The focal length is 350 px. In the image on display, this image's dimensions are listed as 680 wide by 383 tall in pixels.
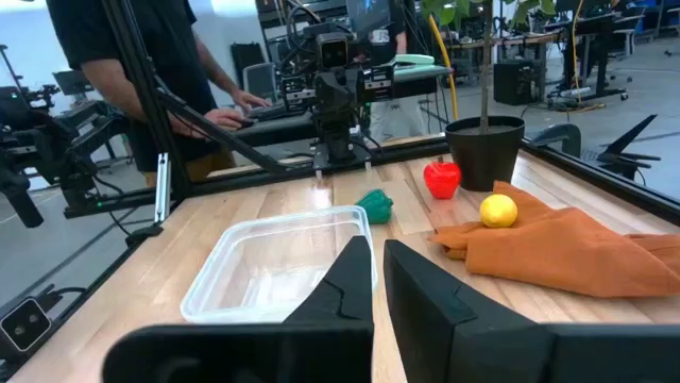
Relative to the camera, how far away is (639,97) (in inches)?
141.86

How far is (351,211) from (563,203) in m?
0.306

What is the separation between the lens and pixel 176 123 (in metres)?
0.774

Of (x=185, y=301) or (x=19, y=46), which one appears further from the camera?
(x=19, y=46)

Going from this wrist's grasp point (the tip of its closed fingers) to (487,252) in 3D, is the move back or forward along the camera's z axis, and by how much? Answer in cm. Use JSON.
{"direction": "forward", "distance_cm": 25.3}

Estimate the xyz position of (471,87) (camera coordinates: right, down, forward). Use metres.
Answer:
(1.688, -1.370, 4.373)

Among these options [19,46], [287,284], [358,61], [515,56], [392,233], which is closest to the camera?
[287,284]

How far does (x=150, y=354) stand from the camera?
0.037 m

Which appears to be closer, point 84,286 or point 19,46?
point 84,286

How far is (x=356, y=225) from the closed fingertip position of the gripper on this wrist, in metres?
0.295

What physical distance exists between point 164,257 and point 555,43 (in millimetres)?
4522

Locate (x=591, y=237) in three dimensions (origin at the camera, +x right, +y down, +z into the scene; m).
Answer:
(0.239, 0.040, 0.324)

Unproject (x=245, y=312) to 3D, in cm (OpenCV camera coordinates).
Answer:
(-7.3, 9.2, 27.1)

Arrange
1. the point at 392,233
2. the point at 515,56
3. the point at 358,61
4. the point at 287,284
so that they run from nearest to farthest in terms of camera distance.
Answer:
the point at 287,284 < the point at 392,233 < the point at 358,61 < the point at 515,56

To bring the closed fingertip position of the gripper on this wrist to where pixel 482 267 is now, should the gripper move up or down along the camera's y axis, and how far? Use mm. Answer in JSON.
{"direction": "down", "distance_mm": 57}

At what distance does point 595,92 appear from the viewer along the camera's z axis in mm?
3821

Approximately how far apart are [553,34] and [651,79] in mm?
1724

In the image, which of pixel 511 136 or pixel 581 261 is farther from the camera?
pixel 511 136

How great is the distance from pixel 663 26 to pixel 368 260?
21.219 feet

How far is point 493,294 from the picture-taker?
0.339 metres

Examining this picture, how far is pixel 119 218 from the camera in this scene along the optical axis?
2.601 feet

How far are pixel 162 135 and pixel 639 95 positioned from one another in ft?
15.649

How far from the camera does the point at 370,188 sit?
0.643 metres

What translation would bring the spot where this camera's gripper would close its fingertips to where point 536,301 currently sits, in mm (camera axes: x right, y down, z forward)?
(175, 81, 212)

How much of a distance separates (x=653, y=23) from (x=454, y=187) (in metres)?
6.129

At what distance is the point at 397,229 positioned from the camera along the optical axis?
1.599 feet

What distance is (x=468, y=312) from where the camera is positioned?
64 mm
